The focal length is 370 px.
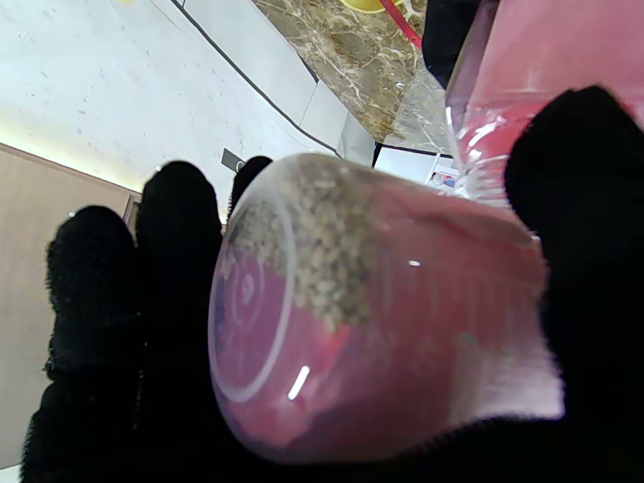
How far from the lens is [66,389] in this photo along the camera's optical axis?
0.255ft

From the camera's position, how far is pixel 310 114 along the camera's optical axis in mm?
943

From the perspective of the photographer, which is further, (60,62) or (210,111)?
(210,111)

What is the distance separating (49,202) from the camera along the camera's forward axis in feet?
1.569

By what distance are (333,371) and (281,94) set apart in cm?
86.4

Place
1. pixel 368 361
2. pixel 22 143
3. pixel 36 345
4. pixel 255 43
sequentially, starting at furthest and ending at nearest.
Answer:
pixel 255 43 > pixel 36 345 > pixel 22 143 > pixel 368 361

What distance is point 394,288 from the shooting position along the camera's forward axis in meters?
0.066

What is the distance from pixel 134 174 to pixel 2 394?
385 mm

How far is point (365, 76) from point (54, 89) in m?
0.558

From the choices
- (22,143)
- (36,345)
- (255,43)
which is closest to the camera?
(22,143)

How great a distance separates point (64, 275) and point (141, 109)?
588mm

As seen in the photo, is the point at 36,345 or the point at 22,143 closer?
the point at 22,143

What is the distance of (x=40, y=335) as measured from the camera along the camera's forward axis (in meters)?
0.508

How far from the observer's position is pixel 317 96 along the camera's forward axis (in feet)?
3.118

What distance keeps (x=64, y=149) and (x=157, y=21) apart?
255 millimetres

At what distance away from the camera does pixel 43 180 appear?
46.5 centimetres

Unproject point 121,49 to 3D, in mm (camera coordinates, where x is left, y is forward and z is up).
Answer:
(302, 514, 289)

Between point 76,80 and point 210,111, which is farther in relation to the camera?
point 210,111

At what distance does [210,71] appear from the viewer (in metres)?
0.659

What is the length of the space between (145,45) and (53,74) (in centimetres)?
15.3

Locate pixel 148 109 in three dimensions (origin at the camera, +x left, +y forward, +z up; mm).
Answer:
(287, 572, 219)

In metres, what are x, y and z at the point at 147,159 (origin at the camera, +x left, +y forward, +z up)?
(0.297, 0.591, 0.139)

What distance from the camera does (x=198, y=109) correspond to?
65.5 centimetres
